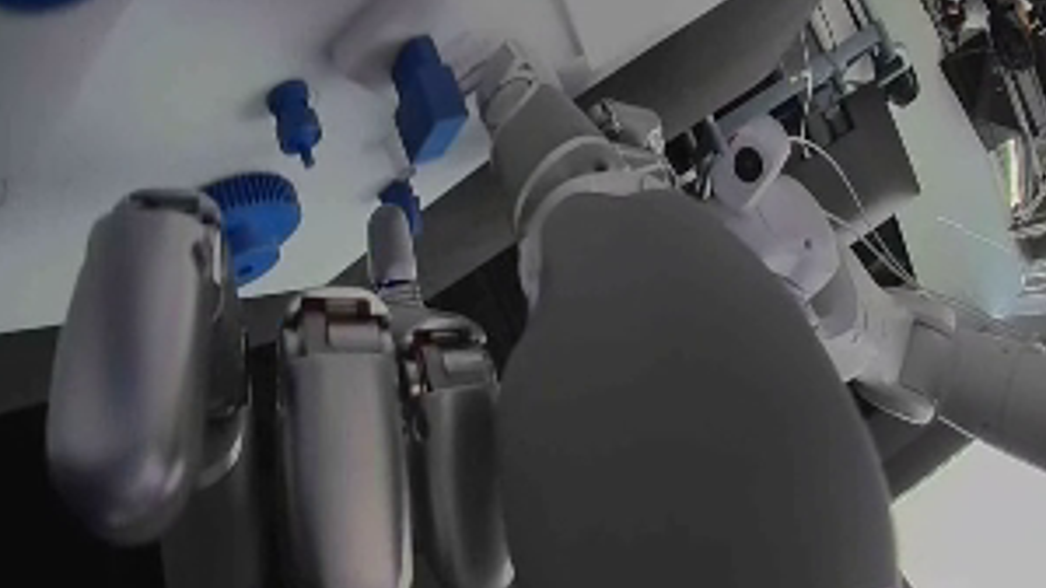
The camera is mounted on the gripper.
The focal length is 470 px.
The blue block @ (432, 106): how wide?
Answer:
2.0 centimeters
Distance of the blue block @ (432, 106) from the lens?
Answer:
12.7 centimeters
